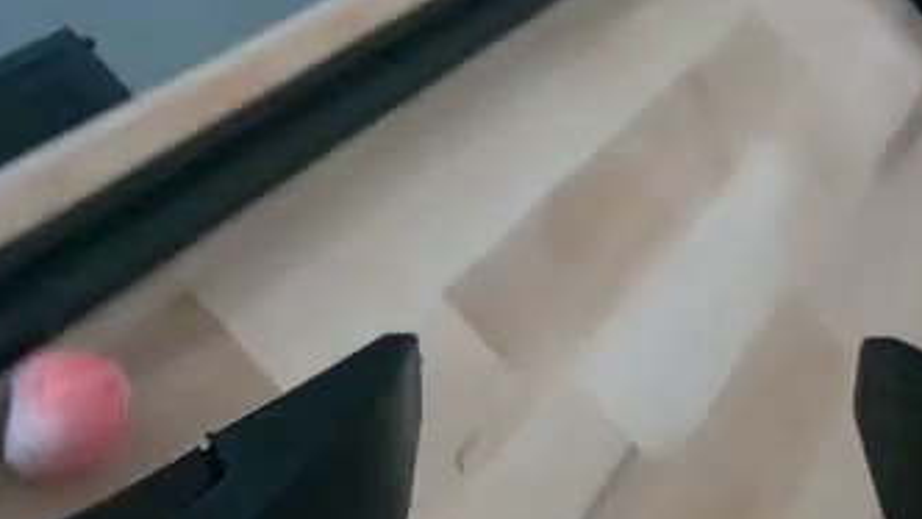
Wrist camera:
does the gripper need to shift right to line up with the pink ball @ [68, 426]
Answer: no
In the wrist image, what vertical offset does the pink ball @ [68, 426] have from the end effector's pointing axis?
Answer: down 0.049 m
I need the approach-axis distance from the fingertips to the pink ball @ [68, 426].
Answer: 0.064 m
